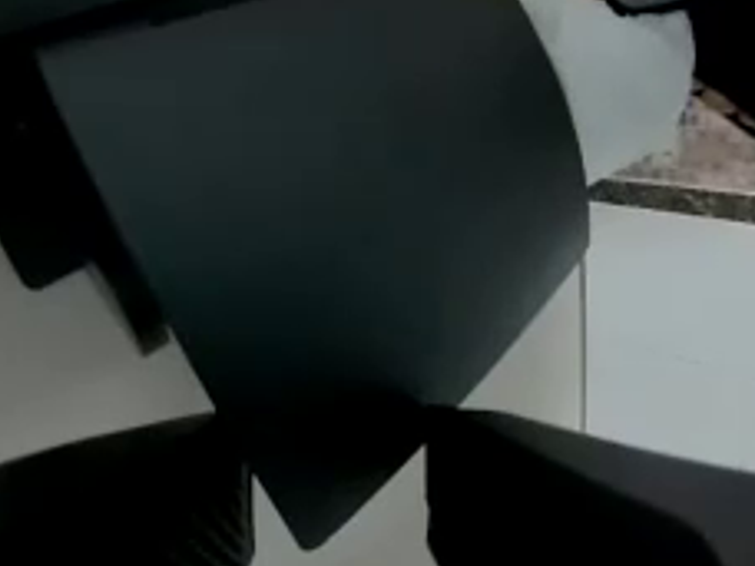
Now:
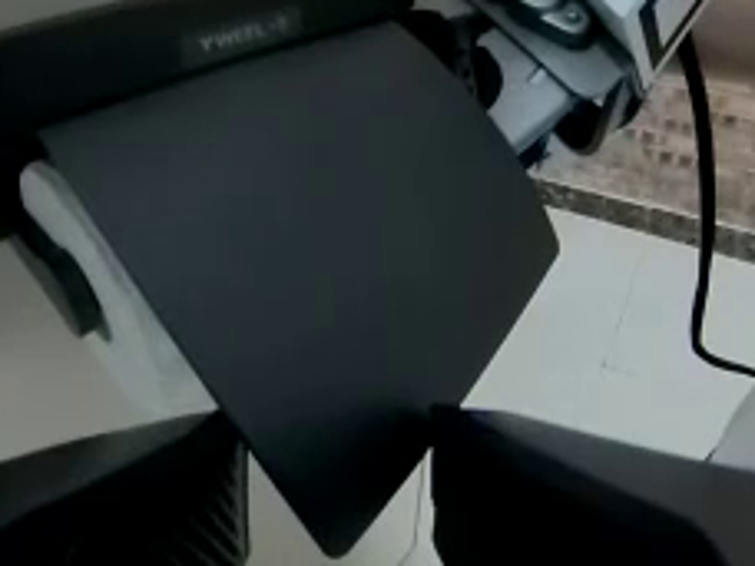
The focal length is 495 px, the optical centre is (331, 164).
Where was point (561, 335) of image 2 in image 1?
[719, 354]
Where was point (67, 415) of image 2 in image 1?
hidden
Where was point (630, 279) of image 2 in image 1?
out of view
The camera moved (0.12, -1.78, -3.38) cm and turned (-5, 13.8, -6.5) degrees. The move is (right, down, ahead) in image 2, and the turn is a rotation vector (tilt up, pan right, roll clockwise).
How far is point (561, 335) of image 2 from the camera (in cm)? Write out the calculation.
Same point in image 1: (719, 354)
Lens distortion: too large to triangulate
Depth by eye ≈ 164.9 cm
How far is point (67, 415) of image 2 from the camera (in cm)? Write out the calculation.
Same point in image 1: hidden, so can't triangulate
Depth by eye ≈ 22.4 cm
